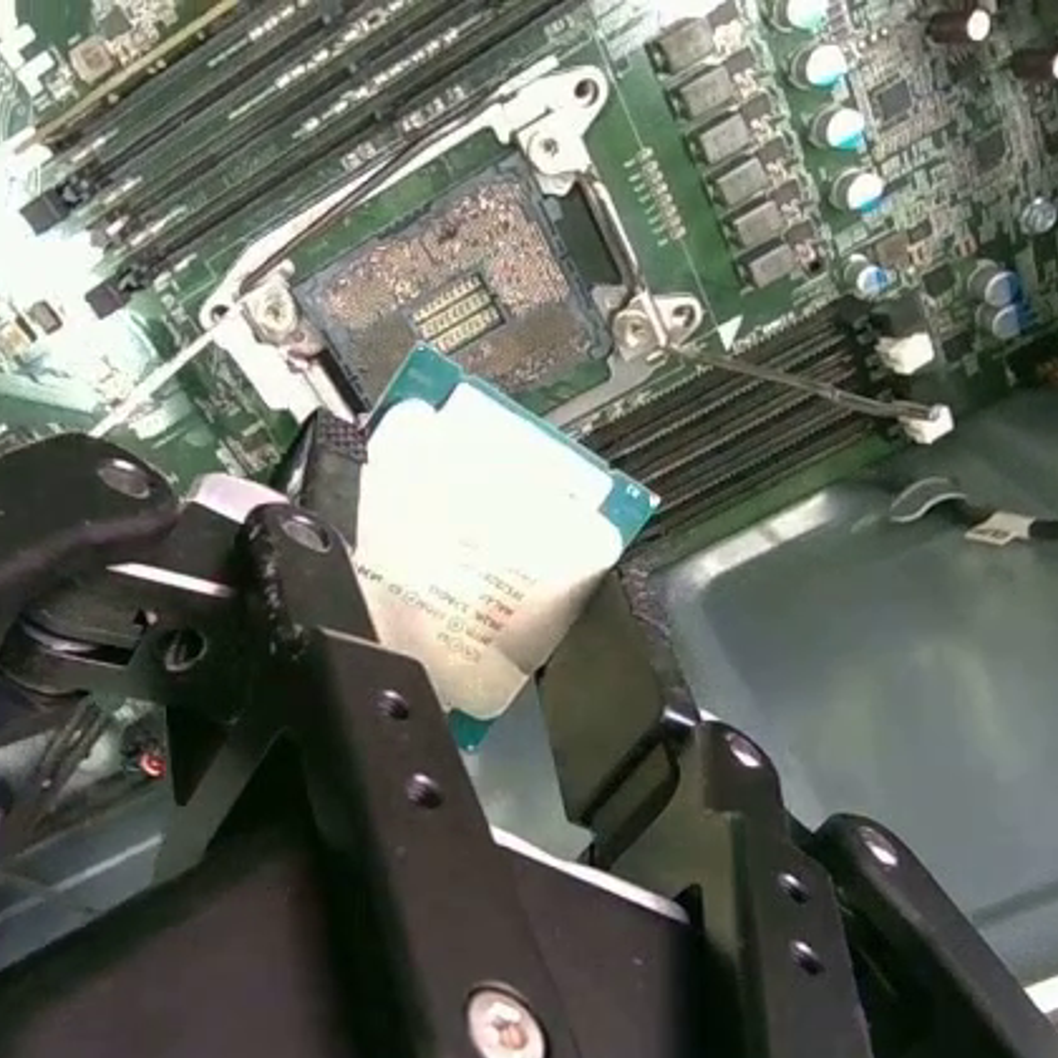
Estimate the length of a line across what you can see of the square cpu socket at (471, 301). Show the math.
Real span ≈ 5.8 cm
Opposite edges: (340, 365), (567, 255)
Span in the image = √((567 - 340)² + (365 - 255)²) = 252 px
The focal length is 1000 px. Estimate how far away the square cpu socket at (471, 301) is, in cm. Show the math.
Depth = focal length × real span / span in the image = 1000 × 5.8 / 252 = 23.0 cm
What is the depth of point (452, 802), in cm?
8.2
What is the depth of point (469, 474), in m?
0.150
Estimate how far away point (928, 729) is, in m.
0.201
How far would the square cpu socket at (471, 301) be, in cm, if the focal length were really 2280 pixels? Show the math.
Depth = focal length × real span / span in the image = 2280 × 5.8 / 252 = 52.5 cm
